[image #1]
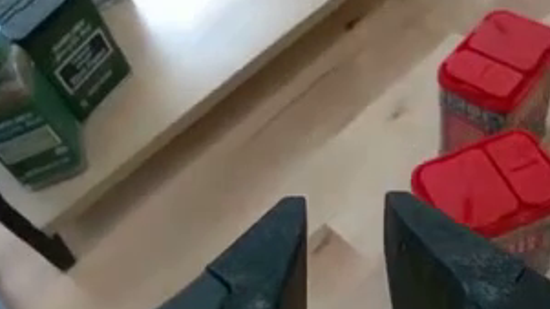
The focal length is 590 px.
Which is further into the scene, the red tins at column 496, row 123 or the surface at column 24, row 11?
the surface at column 24, row 11

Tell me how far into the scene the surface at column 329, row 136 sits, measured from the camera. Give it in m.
roughly 0.412 m

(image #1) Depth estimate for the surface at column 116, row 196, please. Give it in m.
roughly 0.422 m

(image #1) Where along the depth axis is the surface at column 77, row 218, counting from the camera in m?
roughly 0.418 m

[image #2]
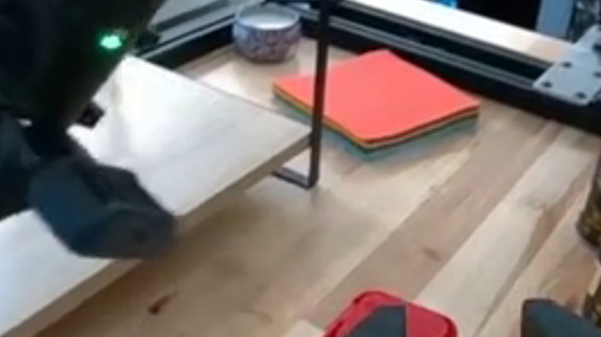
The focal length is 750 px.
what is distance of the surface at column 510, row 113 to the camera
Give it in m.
roughly 0.638 m

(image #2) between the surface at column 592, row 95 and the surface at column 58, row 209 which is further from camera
the surface at column 592, row 95

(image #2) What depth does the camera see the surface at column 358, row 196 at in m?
roughly 0.523 m

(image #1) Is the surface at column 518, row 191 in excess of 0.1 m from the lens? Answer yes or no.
yes

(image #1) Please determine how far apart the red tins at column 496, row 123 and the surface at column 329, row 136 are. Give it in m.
roughly 0.129 m

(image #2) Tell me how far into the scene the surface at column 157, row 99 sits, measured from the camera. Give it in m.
roughly 0.536 m

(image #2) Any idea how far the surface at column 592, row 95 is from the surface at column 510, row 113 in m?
roughly 0.072 m

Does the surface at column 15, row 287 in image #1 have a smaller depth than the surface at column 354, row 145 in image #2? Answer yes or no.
yes

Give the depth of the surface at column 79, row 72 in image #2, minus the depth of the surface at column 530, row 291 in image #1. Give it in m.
0.231 m

